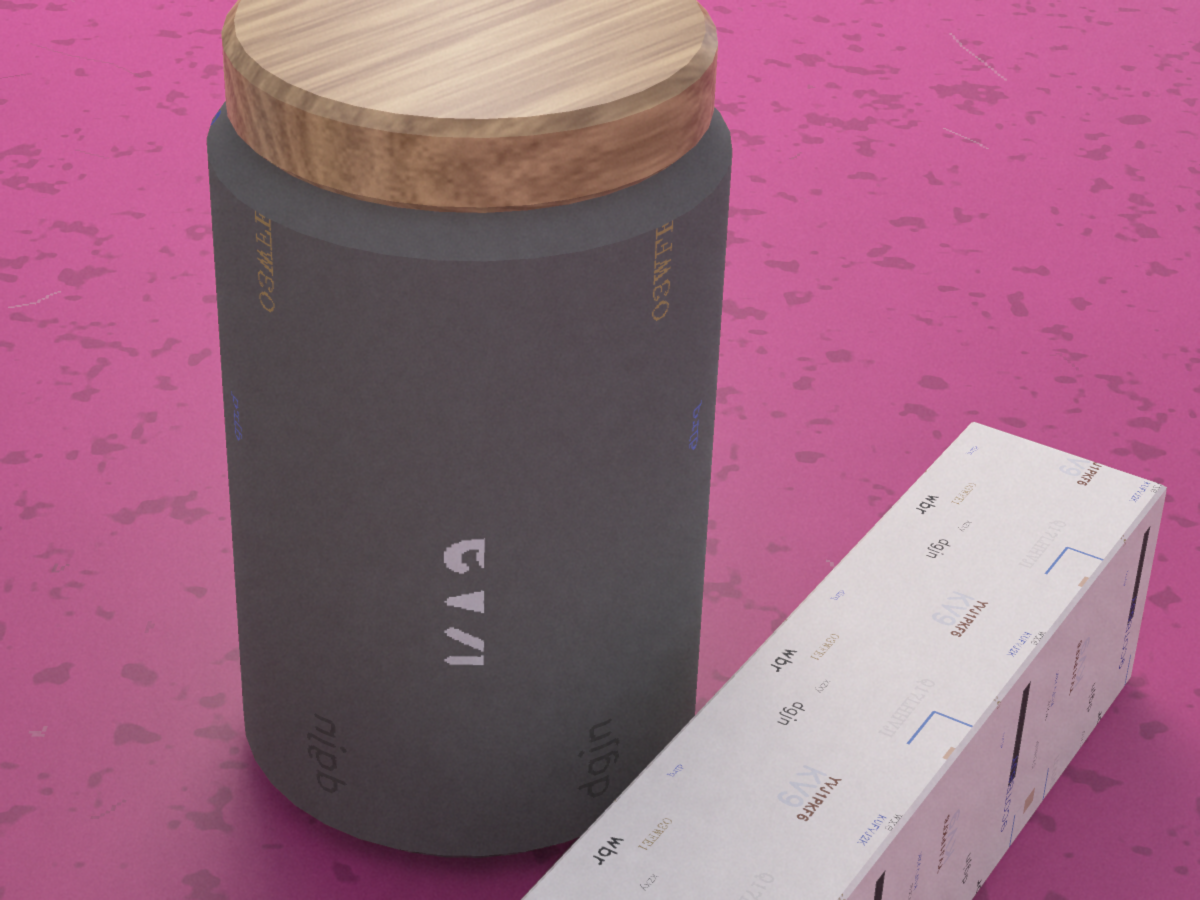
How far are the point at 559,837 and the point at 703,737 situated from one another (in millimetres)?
48

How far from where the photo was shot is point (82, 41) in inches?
27.70

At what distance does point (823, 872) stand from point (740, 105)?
0.364 metres

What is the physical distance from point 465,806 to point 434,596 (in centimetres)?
4.4

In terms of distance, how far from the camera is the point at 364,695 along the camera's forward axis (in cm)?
39.6

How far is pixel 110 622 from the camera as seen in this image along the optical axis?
47.2cm

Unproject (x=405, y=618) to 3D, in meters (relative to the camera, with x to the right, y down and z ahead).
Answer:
(-0.031, 0.027, 0.384)

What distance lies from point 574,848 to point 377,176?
102 mm

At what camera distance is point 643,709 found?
411 millimetres

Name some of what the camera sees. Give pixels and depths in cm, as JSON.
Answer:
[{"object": "jar", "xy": [468, 401], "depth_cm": 36.1}]

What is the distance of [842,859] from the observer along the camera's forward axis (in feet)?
1.165

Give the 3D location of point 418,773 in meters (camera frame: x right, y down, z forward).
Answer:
(-0.030, 0.054, 0.402)

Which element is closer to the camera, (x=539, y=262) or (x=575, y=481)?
(x=539, y=262)

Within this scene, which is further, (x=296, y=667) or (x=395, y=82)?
(x=296, y=667)

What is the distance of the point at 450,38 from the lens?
36.5 centimetres

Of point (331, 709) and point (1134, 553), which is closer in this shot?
point (331, 709)

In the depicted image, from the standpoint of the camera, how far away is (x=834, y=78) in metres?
0.698

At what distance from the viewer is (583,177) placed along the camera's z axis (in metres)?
0.349
